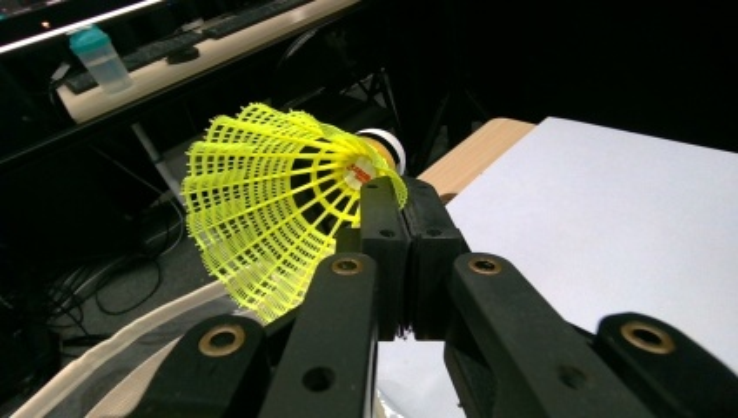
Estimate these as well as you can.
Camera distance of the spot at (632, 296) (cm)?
Around 36.4 cm.

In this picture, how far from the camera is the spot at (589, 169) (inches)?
That's 20.1 in.

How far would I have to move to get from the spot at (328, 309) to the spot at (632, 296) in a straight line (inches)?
The distance is about 16.0 in.

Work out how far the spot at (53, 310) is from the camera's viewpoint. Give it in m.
Estimated at 1.421 m.

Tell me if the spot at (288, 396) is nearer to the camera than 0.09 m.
Yes

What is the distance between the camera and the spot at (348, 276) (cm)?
The spot at (348, 276) sits about 7.2 cm away.

